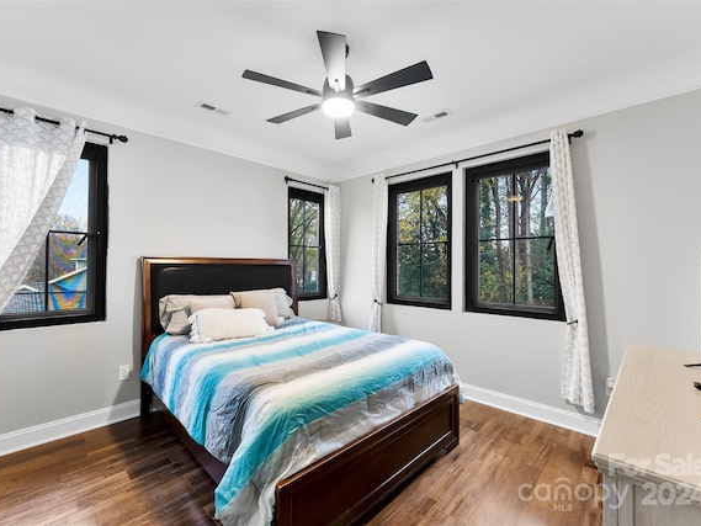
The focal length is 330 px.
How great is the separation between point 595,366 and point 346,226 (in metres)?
3.00

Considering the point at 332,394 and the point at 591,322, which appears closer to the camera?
the point at 332,394

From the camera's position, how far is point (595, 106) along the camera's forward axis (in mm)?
2637

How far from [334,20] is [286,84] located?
0.43 metres

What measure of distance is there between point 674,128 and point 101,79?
13.4 ft

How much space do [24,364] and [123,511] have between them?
1.39m

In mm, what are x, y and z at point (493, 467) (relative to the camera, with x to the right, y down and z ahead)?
(934, 1343, 2212)

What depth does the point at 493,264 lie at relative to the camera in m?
3.30

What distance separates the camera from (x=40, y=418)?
2352mm

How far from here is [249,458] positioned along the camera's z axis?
1.38 meters

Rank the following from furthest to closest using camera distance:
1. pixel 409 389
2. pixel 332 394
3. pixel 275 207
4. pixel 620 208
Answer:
pixel 275 207, pixel 620 208, pixel 409 389, pixel 332 394

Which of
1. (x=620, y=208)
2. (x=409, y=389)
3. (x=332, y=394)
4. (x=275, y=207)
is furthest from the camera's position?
(x=275, y=207)

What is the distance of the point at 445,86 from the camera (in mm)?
2571

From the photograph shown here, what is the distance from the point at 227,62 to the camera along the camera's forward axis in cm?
223

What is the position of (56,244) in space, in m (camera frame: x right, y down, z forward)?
(-2.24, -0.14, 2.47)

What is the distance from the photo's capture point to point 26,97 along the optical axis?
7.56ft

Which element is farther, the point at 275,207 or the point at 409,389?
the point at 275,207

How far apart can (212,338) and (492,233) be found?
2703mm

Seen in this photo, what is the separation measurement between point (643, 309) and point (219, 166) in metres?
3.84

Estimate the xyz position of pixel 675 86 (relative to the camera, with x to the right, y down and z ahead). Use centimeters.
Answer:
(222, -121, 235)

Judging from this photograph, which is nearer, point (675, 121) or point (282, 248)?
point (675, 121)

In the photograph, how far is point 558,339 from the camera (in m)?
2.83

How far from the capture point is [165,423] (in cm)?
268
